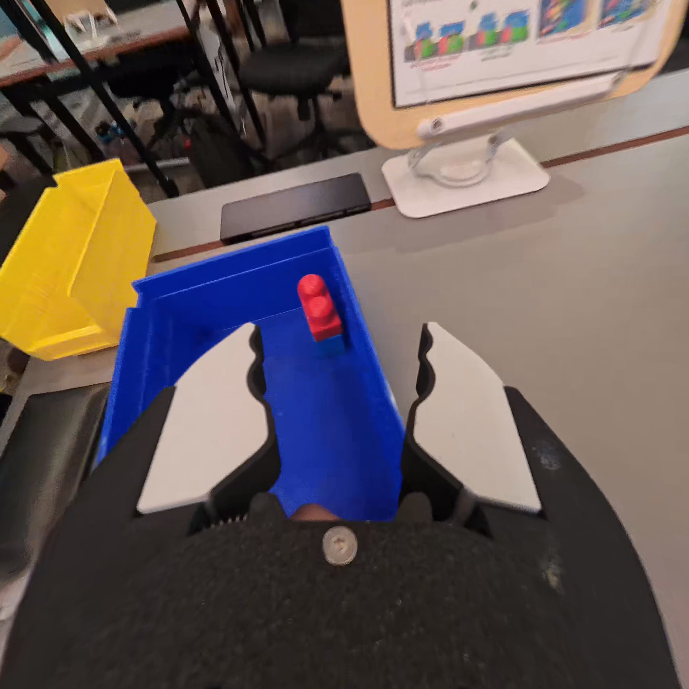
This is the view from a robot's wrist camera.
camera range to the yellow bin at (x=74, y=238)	17.5 in.
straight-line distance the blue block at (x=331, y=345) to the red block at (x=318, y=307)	2.2 in.
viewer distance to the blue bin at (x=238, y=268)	12.4 in.
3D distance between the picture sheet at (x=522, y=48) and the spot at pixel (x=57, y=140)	116.0 in.
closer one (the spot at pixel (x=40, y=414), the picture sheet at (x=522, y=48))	The picture sheet at (x=522, y=48).
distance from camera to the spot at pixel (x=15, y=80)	60.4 in.
